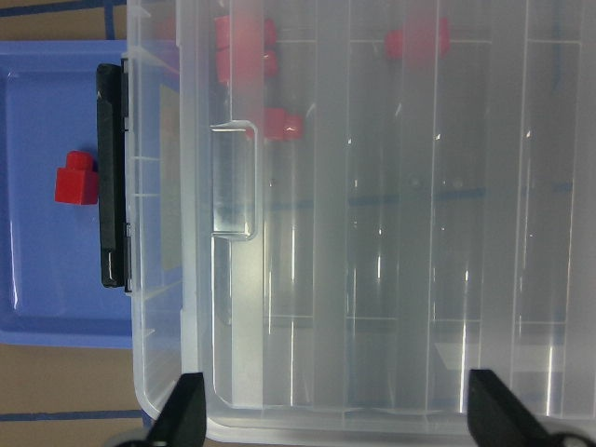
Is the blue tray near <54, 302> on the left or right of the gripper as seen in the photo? Left.
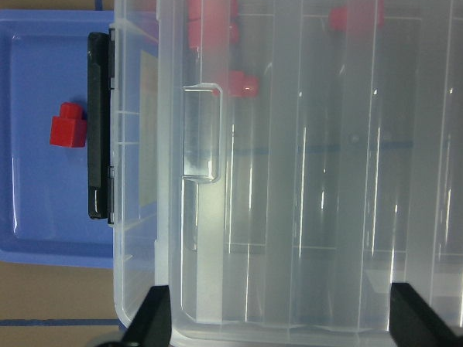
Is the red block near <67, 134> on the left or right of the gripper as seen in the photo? Left.
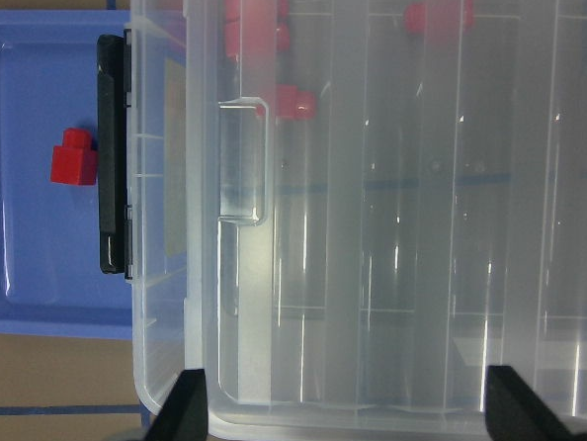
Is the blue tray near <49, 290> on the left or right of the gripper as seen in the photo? Left.
